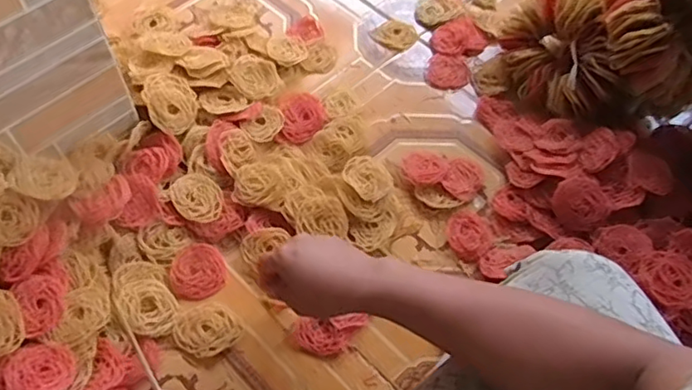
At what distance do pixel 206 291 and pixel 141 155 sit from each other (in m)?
0.184

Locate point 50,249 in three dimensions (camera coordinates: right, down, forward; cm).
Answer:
(-29.5, 5.4, 60.5)

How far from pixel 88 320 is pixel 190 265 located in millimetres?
119

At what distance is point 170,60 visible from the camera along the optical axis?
77.4 cm

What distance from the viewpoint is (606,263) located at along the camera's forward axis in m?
0.524

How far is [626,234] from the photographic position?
2.156 ft

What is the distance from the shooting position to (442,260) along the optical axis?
2.262 ft

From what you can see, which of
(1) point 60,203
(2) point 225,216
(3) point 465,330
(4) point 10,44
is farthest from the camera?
(2) point 225,216

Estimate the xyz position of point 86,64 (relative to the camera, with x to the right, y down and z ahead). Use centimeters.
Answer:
(-27.1, -13.6, 63.2)

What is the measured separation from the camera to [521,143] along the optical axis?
0.757 metres

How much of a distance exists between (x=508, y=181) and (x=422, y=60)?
228 mm

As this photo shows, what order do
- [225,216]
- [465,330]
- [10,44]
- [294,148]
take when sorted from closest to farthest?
[465,330] < [10,44] < [225,216] < [294,148]

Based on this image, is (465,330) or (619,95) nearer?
(465,330)

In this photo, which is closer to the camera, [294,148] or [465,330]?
[465,330]

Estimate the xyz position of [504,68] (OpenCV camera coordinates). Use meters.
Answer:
(0.216, -0.172, 0.825)

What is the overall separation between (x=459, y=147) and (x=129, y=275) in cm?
42.5

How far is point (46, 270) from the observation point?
23.69 inches

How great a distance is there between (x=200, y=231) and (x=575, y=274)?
40.4 cm

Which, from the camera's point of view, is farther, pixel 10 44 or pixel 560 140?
pixel 560 140

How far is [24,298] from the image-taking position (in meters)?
0.583

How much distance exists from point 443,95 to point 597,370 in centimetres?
48.8

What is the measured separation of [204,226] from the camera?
27.32 inches

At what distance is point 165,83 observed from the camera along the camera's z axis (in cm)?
75.1
